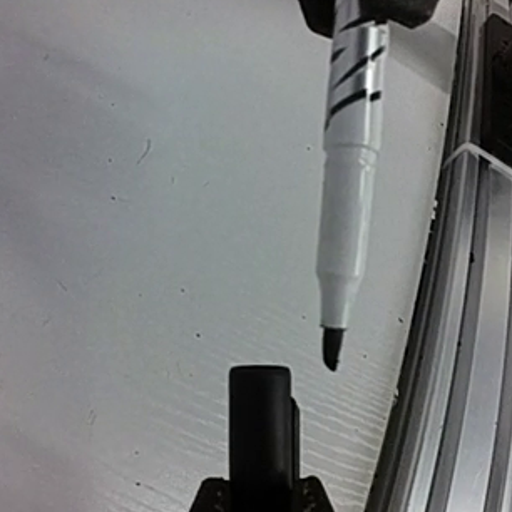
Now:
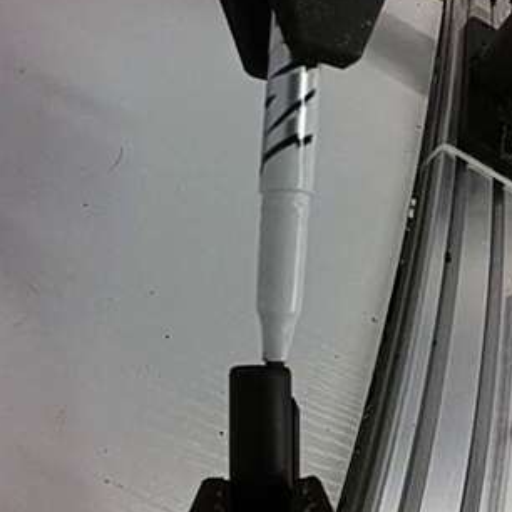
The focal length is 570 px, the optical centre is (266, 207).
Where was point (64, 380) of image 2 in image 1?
[93, 379]
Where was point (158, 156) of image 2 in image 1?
[186, 148]
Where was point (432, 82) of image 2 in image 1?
[453, 79]
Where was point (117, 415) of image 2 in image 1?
[148, 415]
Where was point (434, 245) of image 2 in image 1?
[458, 245]
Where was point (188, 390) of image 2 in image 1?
[218, 390]
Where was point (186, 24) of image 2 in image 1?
[211, 12]
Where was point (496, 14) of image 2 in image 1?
out of view
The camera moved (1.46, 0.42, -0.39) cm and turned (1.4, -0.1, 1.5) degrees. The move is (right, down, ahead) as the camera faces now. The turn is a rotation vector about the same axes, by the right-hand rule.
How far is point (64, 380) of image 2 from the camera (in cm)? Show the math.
In image 1: (93, 379)
Lens distortion: too large to triangulate
Depth by eye ~ 19.5 cm
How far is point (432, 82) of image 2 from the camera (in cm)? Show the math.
In image 1: (453, 79)
Lens distortion: too large to triangulate
Depth by eye ~ 42.9 cm
